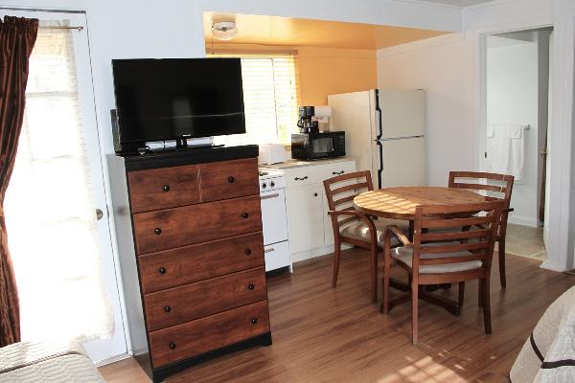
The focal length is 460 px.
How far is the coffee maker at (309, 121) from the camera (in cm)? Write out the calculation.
Edge pixels: (308, 106), (308, 133)
True span ≈ 28.5 cm
Span in the image = 133 − 106 = 27 px
Distance = focal length × true span / span in the image = 460 × 28.5 / 27 = 485.6 cm
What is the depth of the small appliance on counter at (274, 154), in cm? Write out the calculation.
Edge pixels: (259, 154), (287, 154)
True span ≈ 28.7 cm
Span in the image = 287 − 259 = 28 px
Distance = focal length × true span / span in the image = 460 × 28.7 / 28 = 471.5 cm
